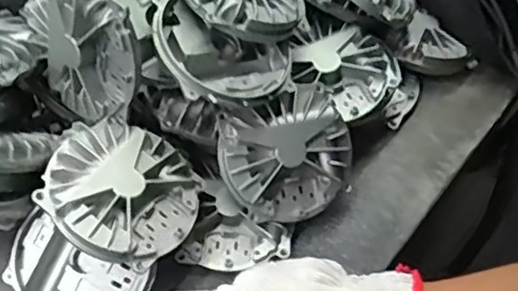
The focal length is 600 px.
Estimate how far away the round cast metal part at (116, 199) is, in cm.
44.3
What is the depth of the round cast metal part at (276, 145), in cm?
48.8
